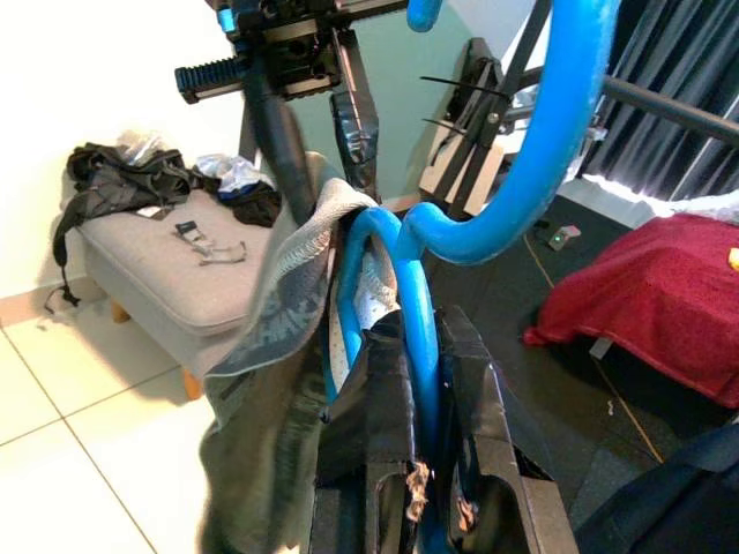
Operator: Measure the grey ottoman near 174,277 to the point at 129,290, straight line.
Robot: Best guess: 16.5 centimeters.
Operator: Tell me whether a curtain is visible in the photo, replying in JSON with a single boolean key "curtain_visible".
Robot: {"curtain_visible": true}
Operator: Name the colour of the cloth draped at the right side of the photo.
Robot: Dark red
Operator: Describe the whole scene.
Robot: A gripper with black-taped fingers is at a thick blue tubular hanger with a greyish cloth hanging on it, while another pair of black-wrapped fingers reaches in from above. Behind them is a room with a padded bench holding a black bag and other items, pale tiles and dark matting underfoot. A draped cloth and a dark curtain are on the right.
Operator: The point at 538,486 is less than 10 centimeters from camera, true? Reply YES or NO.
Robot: YES
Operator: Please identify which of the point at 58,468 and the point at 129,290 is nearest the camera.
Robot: The point at 58,468 is closer.
